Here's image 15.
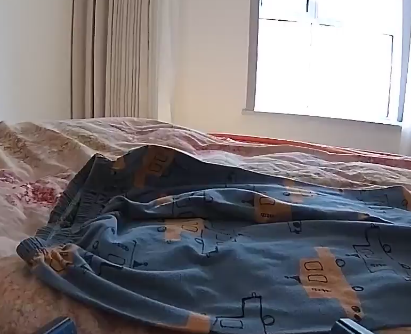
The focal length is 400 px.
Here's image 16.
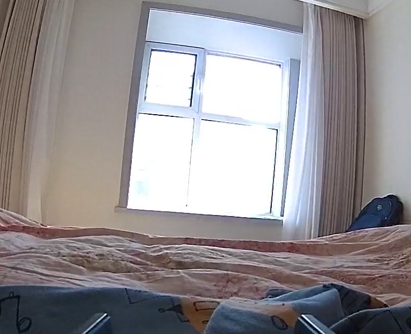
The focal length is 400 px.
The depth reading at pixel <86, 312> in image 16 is 0.21 m.
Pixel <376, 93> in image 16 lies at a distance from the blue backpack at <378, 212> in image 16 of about 1.00 m.
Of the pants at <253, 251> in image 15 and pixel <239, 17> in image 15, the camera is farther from pixel <239, 17> in image 15.
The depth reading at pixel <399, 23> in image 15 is 3.24 m.
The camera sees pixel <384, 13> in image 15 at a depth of 3.34 m.
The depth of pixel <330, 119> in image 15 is 2.95 m.
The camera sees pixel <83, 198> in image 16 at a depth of 2.76 m.
